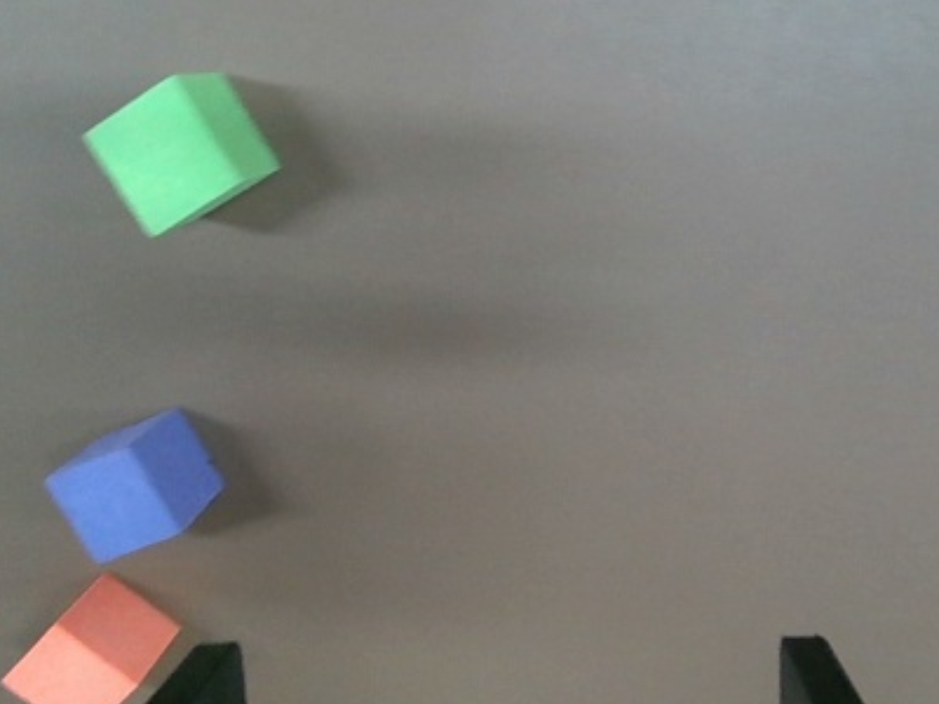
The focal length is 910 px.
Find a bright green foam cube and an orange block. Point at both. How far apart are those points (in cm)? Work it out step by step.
Bright green foam cube: pixel (181, 151), depth ≈ 44.8 cm
Orange block: pixel (92, 658), depth ≈ 54.0 cm
Offset across the image ≈ 30.2 cm
Depth offset = 54.0 − 44.8 = 9.2 cm
Straight-line distance = √(offset across the image² + depth offset²) = √(30.2² + 9.2²) = 31.6 cm
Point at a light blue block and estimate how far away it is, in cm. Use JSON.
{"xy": [144, 479], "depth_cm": 50.3}
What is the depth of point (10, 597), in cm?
60.2
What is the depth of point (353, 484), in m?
0.564
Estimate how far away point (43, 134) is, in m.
0.511
